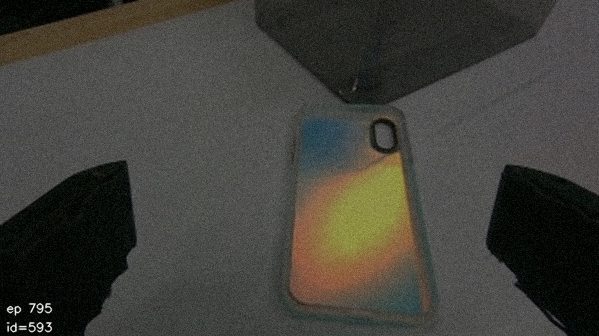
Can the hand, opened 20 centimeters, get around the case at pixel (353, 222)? Yes
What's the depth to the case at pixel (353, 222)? 21.0 centimeters
